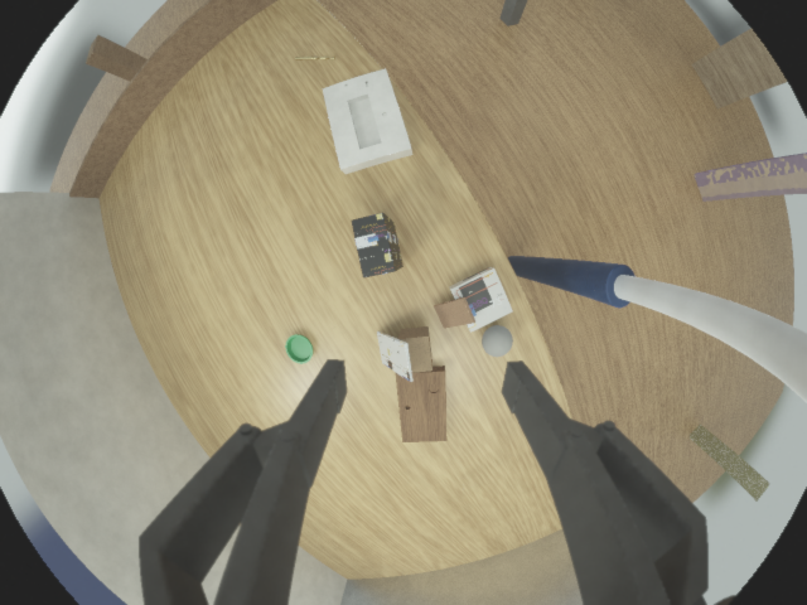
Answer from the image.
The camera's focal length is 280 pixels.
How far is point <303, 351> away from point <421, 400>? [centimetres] 25.7
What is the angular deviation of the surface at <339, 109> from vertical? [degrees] 90
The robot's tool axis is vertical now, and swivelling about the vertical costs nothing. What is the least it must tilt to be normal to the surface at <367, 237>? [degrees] 0
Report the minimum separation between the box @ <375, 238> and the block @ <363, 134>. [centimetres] 11.2
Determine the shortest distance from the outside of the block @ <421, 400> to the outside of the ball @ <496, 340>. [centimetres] 8.0
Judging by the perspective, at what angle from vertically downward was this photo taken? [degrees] 11
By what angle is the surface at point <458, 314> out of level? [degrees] 45
